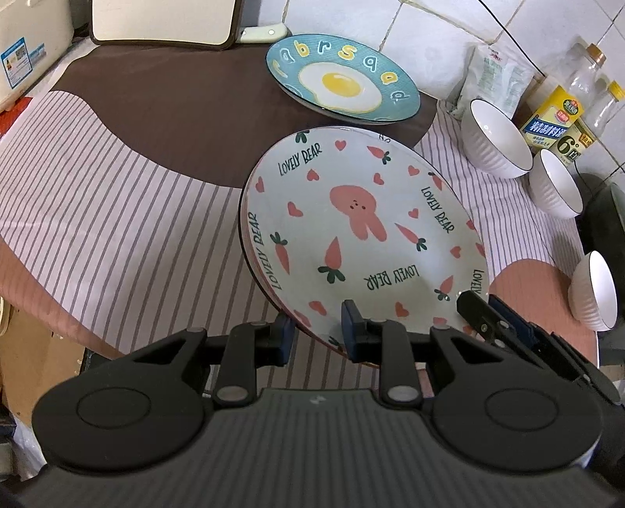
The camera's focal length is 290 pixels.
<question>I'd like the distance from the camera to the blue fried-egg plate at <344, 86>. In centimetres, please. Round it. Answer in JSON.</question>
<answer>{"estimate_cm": 33}</answer>
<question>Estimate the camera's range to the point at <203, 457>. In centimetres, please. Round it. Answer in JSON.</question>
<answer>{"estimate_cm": 4}</answer>
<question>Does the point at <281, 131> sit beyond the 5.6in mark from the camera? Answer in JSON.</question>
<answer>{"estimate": true}</answer>
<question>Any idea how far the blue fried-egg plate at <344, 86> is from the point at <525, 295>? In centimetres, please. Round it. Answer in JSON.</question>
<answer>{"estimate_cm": 34}</answer>
